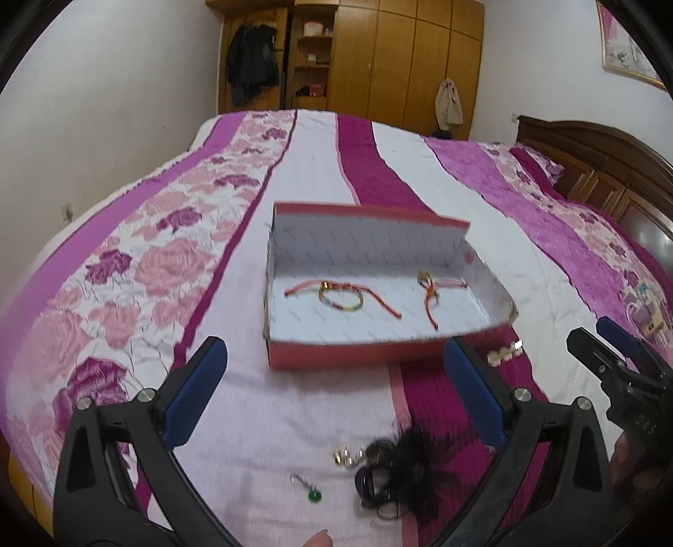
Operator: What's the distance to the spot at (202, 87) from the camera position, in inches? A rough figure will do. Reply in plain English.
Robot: From the viewpoint of this photo, the spot at (202, 87) is 79 inches away.
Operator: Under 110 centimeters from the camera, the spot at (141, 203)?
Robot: Yes.
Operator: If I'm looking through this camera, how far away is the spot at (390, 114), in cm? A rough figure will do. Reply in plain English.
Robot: Along the camera's viewing axis, the spot at (390, 114) is 220 centimeters out.
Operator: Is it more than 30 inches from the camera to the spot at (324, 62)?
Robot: Yes.
